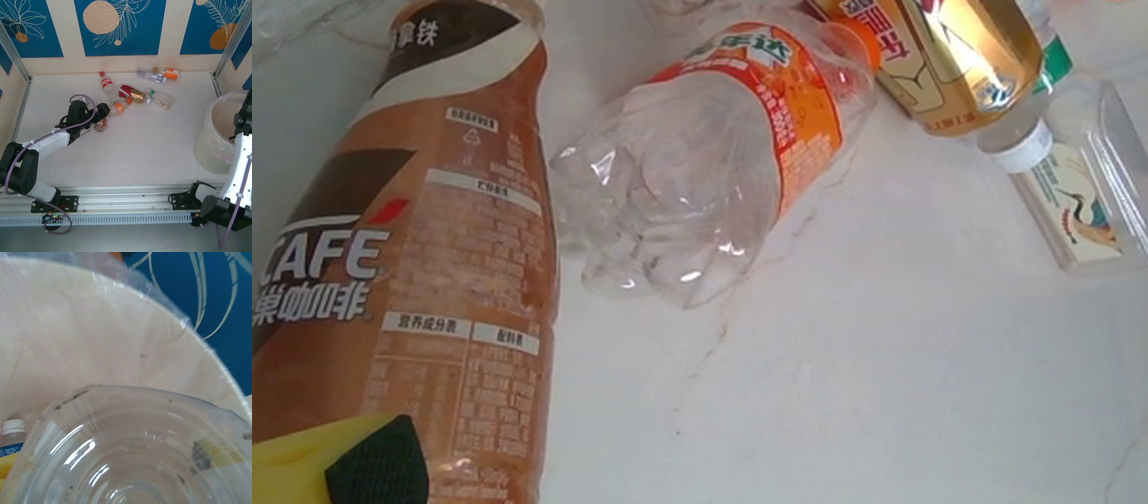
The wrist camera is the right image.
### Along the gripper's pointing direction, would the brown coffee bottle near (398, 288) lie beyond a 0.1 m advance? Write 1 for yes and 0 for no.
0

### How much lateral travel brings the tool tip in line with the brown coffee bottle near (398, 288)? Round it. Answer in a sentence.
The lateral move that lines the hand up with the brown coffee bottle near (398, 288) is 0.07 m to the left.

